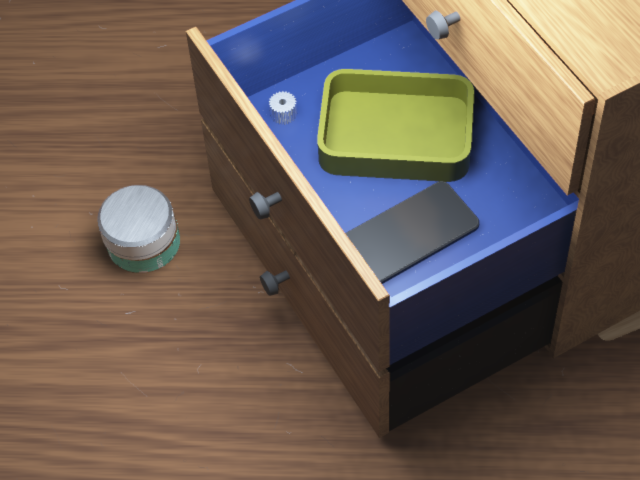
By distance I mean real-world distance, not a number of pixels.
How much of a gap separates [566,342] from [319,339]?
0.878 feet

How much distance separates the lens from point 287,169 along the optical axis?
1369 mm

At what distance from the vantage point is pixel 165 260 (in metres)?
1.646

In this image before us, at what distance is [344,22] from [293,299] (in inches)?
12.21

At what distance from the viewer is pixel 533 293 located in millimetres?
1606

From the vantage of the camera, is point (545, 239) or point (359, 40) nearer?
point (545, 239)

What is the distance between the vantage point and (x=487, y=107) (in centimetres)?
156.6

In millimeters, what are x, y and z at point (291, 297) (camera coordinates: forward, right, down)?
(1587, -31, 63)

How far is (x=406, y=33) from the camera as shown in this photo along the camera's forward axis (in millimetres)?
1634

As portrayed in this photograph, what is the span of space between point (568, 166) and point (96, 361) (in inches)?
23.27

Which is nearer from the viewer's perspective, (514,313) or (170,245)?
(514,313)

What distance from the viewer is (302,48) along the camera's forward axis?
1578mm

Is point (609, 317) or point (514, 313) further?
point (609, 317)

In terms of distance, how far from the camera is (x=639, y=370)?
1.560m

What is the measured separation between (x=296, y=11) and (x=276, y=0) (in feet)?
1.198

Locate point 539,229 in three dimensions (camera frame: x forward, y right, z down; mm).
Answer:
(1352, 206, -10)

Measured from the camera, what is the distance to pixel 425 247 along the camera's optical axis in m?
1.462
